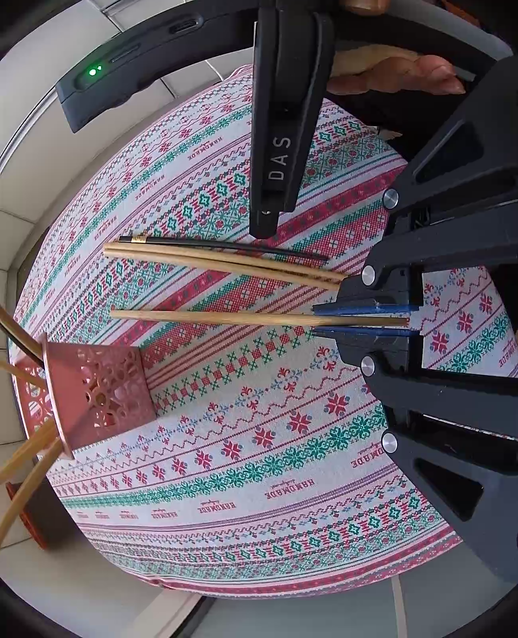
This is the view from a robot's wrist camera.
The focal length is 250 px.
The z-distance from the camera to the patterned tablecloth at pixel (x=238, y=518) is 0.163 m.
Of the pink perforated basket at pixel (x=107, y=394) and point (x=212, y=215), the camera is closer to the pink perforated basket at pixel (x=107, y=394).
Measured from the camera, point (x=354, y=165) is 0.167 m away.
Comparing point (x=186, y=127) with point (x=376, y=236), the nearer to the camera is point (x=376, y=236).
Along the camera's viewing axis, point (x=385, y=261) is 0.070 m out.
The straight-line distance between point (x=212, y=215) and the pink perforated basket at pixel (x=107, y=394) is 0.166 m.
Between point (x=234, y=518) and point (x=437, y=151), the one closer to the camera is point (x=437, y=151).
